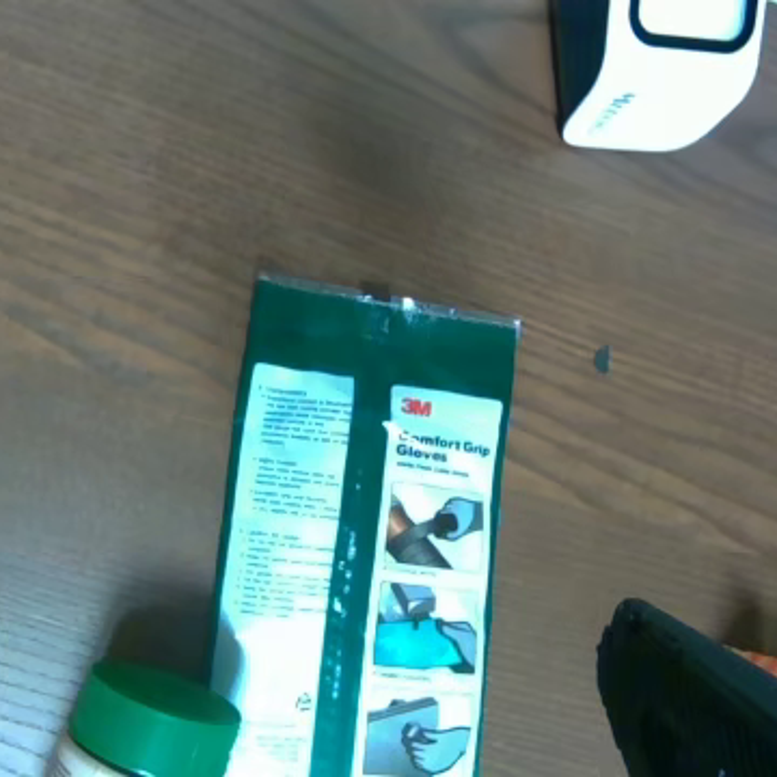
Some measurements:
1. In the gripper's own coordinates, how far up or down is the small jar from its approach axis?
5.9 in down
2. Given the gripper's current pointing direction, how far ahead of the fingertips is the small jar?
4.1 in
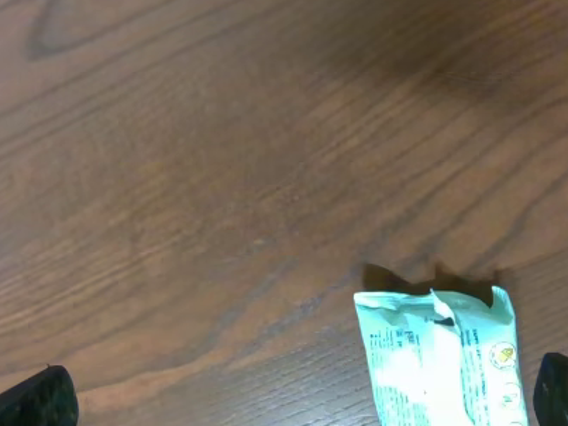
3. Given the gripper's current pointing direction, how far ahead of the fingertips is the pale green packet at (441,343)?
4.1 in
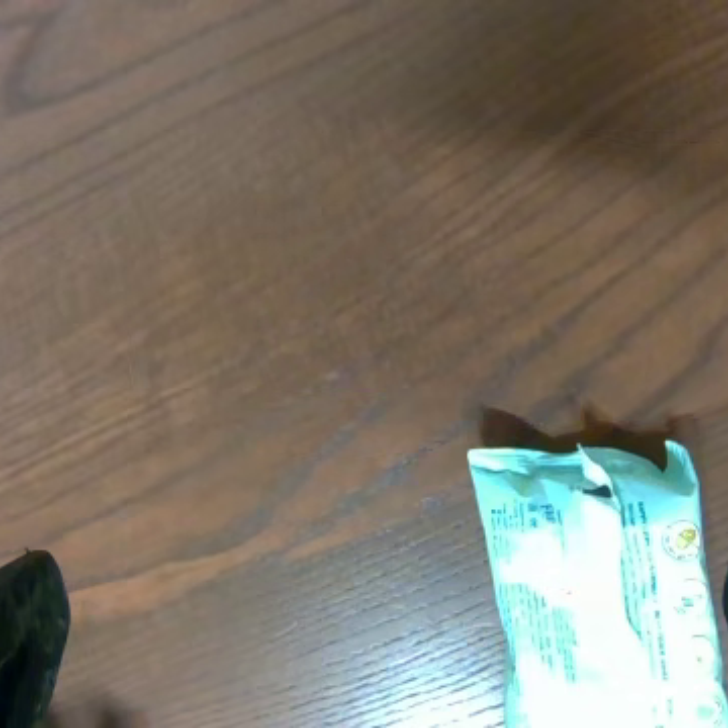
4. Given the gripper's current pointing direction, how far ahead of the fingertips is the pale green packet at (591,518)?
4.2 in
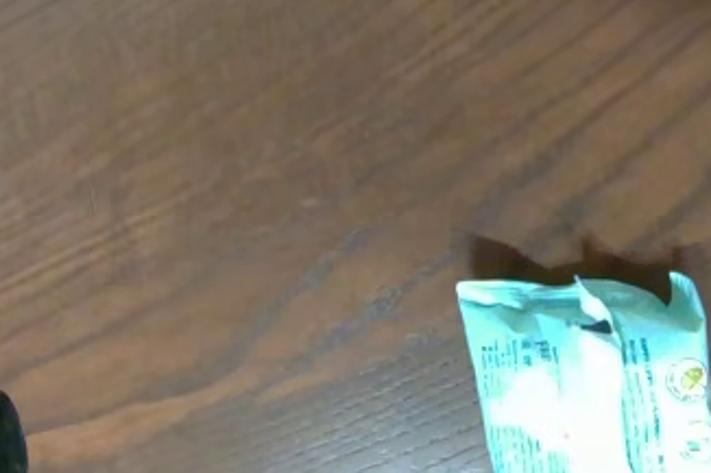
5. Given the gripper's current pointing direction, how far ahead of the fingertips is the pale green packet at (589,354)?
4.2 in
